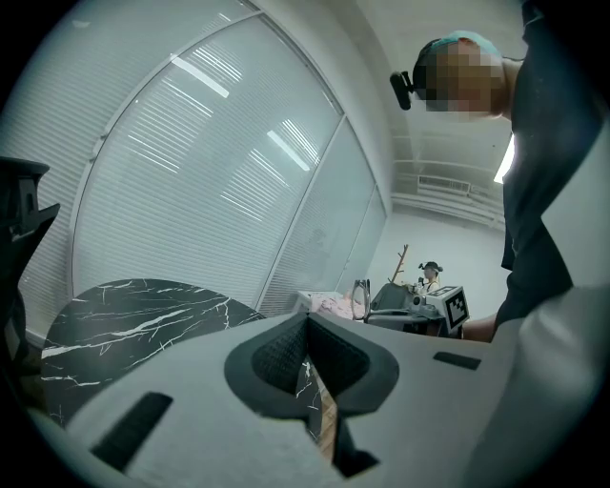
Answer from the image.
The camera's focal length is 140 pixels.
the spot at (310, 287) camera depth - 1299 mm
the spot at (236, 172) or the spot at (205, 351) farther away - the spot at (236, 172)
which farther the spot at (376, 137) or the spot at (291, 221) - the spot at (376, 137)
